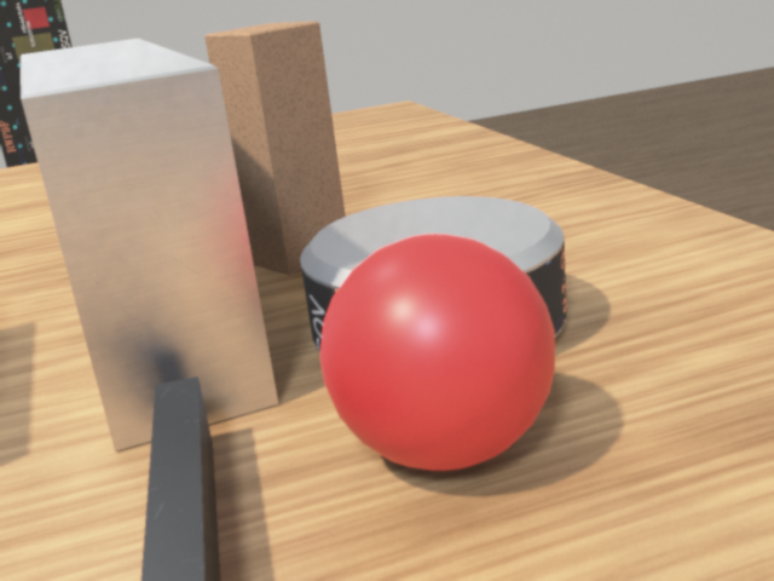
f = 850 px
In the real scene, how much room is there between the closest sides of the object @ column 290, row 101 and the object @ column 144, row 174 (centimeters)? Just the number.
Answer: 2.2
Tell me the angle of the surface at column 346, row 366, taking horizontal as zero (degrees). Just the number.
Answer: 77
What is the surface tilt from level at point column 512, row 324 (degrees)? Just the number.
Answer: 63
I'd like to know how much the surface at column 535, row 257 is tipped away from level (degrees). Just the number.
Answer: 46
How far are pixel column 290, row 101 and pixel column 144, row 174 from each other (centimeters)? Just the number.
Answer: 13.1
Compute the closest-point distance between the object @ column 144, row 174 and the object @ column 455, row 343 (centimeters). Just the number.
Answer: 2.9
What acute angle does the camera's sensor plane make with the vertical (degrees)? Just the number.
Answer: 21
